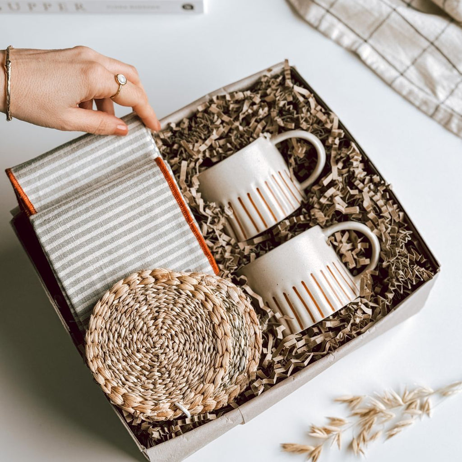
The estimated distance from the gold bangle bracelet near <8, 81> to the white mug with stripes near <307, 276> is 28 cm.
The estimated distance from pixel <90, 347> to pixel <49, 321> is 14 cm.
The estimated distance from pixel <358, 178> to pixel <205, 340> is 20 cm.
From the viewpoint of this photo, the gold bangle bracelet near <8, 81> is 58 cm away.
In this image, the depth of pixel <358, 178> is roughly 66 cm.
